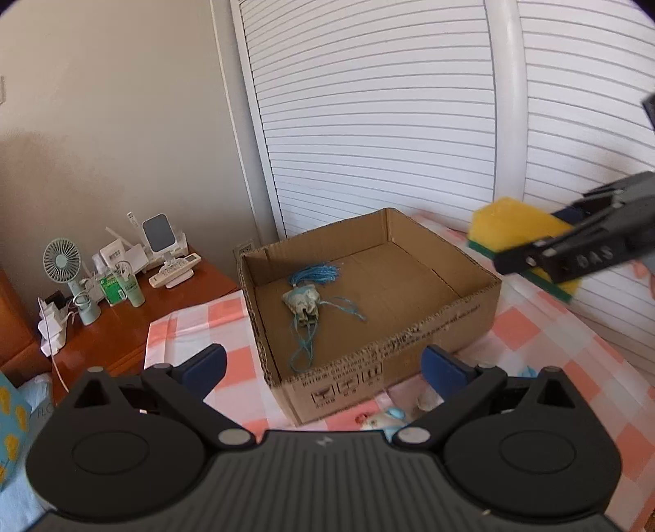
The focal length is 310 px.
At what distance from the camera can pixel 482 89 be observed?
36.6 centimetres

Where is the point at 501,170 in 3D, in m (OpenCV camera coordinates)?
(0.266, -0.154, 0.384)

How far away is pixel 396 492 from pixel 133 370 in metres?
0.567

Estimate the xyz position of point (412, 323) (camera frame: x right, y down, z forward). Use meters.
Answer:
(0.099, 0.057, 0.333)

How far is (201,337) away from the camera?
1.291ft

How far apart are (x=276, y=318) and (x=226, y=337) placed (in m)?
0.076

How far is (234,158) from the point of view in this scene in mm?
897

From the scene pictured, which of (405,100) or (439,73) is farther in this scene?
(405,100)

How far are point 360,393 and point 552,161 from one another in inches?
15.43

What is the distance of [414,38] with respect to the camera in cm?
39.0

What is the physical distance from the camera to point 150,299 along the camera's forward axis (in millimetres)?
594

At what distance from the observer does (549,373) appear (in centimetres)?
7.3

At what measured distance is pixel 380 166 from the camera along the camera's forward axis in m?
0.610

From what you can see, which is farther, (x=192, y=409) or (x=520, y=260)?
(x=520, y=260)

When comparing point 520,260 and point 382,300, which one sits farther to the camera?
point 382,300

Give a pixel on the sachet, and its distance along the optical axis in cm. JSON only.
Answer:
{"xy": [302, 302], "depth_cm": 36.2}

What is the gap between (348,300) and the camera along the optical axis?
38.4 centimetres

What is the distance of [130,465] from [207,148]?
94.3 cm
